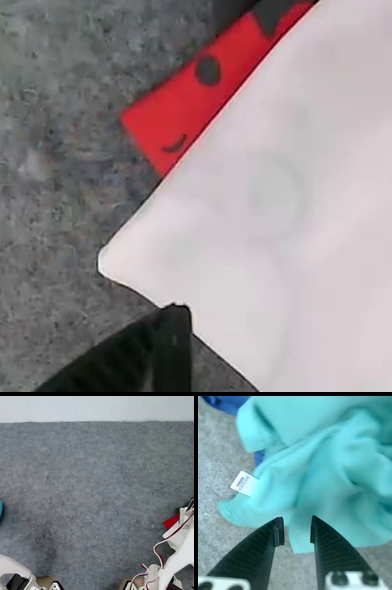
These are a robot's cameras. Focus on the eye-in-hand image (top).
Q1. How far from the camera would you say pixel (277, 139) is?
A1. ~7.3 inches

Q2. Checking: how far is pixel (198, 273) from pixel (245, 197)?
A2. ~1.1 inches

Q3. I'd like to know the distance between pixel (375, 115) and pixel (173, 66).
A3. ~2.8 inches

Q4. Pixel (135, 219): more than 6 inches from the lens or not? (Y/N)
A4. Y

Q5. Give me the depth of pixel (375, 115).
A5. ~7.1 inches

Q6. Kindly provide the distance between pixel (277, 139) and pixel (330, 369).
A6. ~2.9 inches

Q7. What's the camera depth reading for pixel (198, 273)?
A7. ~7.7 inches

